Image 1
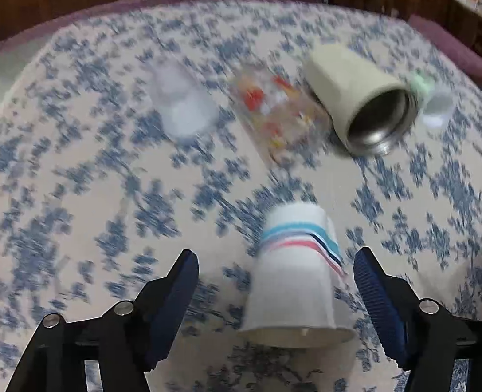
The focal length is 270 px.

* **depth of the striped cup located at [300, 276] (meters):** 0.14
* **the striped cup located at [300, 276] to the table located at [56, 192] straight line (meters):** 0.25
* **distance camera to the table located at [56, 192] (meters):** 0.24
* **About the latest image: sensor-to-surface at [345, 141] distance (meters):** 0.25
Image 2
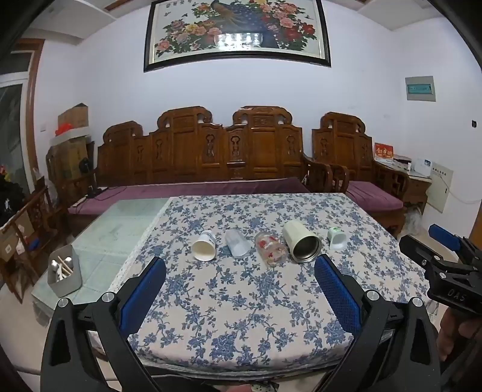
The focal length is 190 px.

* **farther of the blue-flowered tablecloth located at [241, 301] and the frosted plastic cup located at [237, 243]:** frosted plastic cup
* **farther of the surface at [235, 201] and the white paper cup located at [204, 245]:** surface at [235, 201]
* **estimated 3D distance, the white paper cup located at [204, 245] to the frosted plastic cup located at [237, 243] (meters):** 0.10
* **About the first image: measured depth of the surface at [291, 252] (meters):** 0.15
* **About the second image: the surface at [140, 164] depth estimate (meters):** 1.58
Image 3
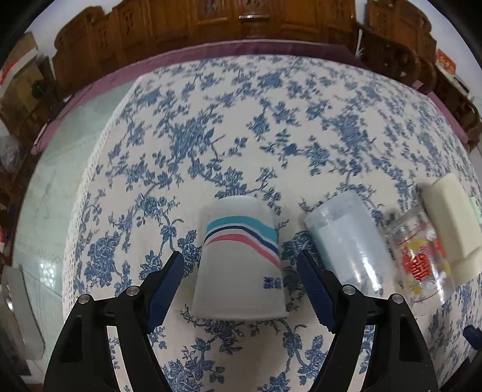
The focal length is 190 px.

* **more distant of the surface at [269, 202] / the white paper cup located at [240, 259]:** surface at [269, 202]
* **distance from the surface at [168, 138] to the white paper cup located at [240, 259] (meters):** 0.21
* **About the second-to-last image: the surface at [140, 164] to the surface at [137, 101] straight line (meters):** 0.66
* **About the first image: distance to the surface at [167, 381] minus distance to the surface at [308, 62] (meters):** -0.14
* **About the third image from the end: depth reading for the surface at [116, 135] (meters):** 0.28
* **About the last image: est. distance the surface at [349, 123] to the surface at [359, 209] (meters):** 0.18
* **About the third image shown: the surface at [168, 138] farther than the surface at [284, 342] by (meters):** 0.11
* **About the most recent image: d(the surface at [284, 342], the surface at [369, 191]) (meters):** 0.19
